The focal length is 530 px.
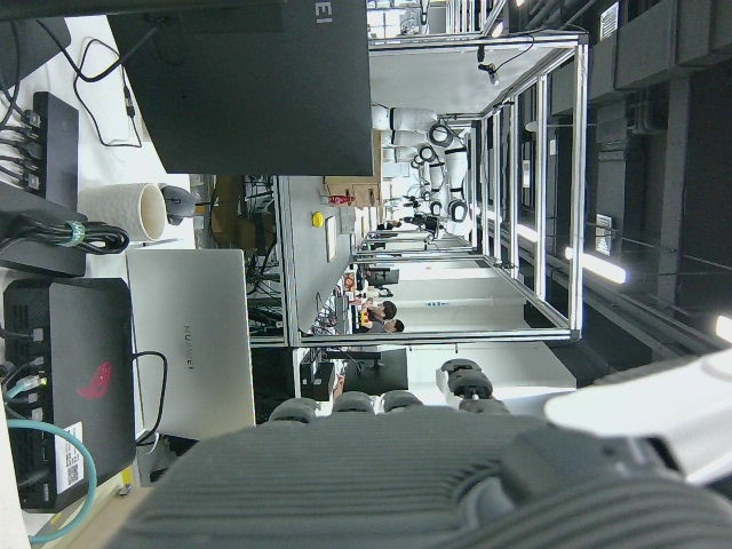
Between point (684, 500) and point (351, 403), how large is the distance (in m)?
0.085

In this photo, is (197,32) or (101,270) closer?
(197,32)

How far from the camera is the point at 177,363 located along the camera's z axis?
0.863 meters

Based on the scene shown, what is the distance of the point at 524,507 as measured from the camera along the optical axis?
0.224ft

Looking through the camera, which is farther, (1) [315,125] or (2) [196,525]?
(1) [315,125]

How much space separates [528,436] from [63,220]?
0.666m

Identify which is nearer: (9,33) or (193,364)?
(9,33)

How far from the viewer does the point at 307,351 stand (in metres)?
2.184

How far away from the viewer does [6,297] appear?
0.619 meters

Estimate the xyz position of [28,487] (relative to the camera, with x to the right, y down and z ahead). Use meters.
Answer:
(-0.374, 0.231, 0.581)

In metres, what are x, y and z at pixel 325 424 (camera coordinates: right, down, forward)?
(-0.008, 0.027, 0.098)

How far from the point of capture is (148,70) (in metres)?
0.716

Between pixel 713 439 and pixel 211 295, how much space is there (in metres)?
0.786

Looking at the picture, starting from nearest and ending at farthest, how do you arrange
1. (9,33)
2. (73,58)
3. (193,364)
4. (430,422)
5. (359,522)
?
(359,522), (430,422), (9,33), (73,58), (193,364)

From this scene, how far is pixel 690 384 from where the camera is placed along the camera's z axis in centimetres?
10.7

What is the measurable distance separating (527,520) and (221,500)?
0.045 metres

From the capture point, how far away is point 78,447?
60.4 cm

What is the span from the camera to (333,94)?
719mm

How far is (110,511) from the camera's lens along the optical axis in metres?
0.722

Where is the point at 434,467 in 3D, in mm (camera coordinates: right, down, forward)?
(10, 29, 83)

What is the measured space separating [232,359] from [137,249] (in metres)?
0.228

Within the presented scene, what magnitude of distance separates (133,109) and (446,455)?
88.1 centimetres

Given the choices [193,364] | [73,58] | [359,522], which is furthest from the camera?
[193,364]
